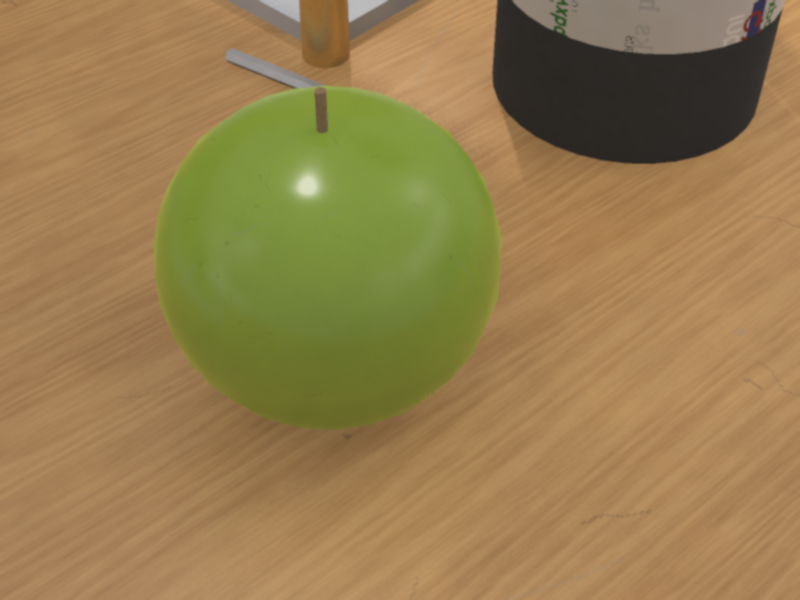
Input: Range to the spot at pixel column 454, row 97 (m)? A rough figure will do.
Output: 0.40
Input: How much distance separates the camera from the spot at pixel column 325, row 0 (m)? A rough figure will do.
Output: 0.39
Input: quick check: the spot at pixel column 462, row 288 or the spot at pixel column 724, row 126 closer to cam?
Output: spot at pixel column 462, row 288
Input: Give the depth of the spot at pixel column 606, row 4 relative to the camera. (Unit: m) A rough figure will do.
Output: 0.34
